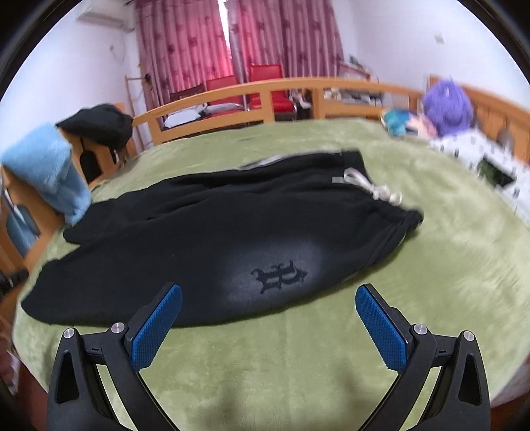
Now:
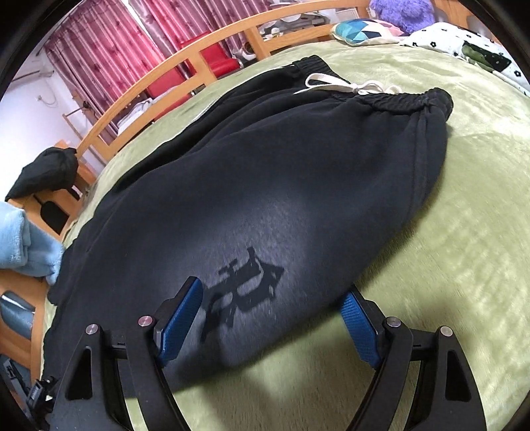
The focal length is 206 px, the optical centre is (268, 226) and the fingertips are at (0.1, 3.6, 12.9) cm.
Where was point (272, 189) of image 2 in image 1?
[306, 236]
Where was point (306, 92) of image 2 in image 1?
[342, 184]
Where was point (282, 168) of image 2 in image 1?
[314, 227]
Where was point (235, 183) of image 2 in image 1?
[285, 225]
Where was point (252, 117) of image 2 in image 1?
[303, 187]
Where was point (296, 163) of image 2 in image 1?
[322, 227]
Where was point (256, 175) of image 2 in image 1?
[299, 226]
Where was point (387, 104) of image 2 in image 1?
[384, 211]
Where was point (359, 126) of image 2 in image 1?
[362, 219]
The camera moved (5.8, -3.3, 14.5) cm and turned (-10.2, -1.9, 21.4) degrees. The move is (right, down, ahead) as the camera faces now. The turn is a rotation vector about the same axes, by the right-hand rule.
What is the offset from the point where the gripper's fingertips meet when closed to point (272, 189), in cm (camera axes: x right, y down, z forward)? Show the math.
Same point in image 1: (306, 236)
Lens distortion: small
Corrected for the turn = (306, 236) rotated by (10.2, 1.9, -21.4) degrees = (308, 184)
Disparity in x = 308 - 272 = 36 px
Pixels from centre = 308 - 268 = 40 px
Depth = (focal length * move right - pixels from centre * move ahead) / disparity = (206 * 5.8 - 40 * 14.5) / 36 = (1194.8 - 580) / 36 = 614.8 / 36 = 17.1 cm
Right of the camera = (x - centre x) * depth / focal length = (272 - 268) * 17.1 / 206 = 0.3 cm
Down from the camera = (y - centre y) * depth / focal length = (189 - 226) * 17.1 / 206 = -3.1 cm
From the fingertips = (right, down, depth) - fingertips = (0.3, -3.1, 17.1) - (0.1, 3.6, 12.9) = (0.2, -6.7, 4.2) cm
Between the fingers? no
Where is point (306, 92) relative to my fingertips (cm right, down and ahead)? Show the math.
Same point in image 1: (342, 184)
Lens distortion: too large to triangulate
Depth by eye: about 23.0 cm
Right of the camera: about 5.0 cm
Down from the camera: about -17.9 cm
From the fingertips = (right, down, depth) - fingertips = (5.0, -17.9, 23.0) - (0.1, 3.6, 12.9) = (4.9, -21.5, 10.1) cm
Between the fingers? no
